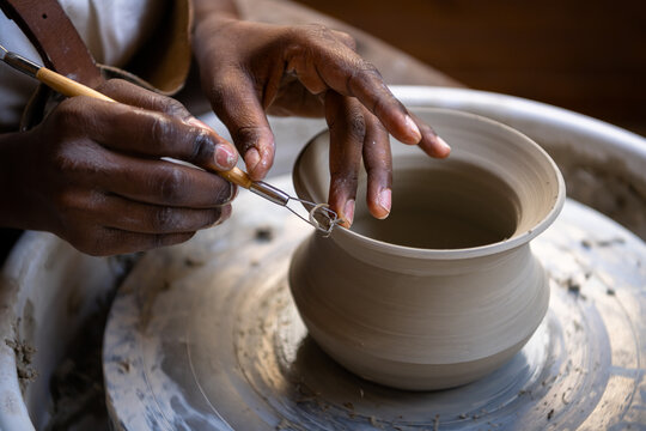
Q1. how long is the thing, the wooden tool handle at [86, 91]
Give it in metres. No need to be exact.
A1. 0.12

